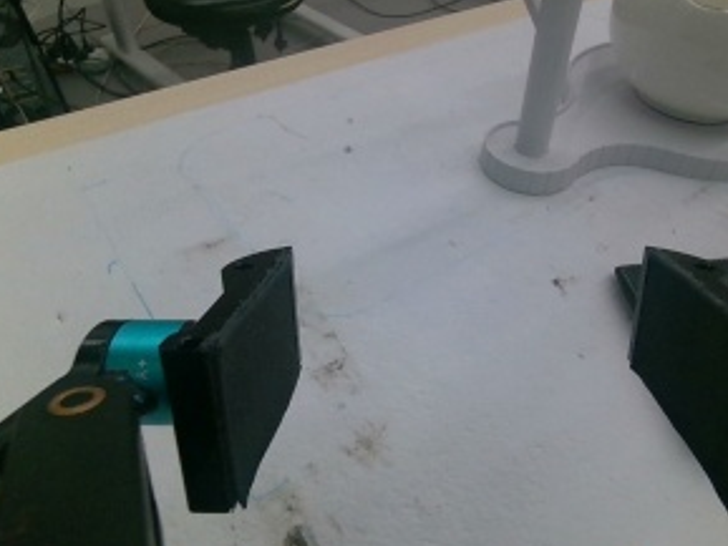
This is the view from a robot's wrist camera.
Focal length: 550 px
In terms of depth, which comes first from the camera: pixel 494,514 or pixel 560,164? Pixel 494,514.
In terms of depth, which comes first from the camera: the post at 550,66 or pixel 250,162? The post at 550,66.
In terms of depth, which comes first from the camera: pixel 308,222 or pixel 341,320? Pixel 341,320.
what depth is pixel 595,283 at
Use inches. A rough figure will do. 10 in.
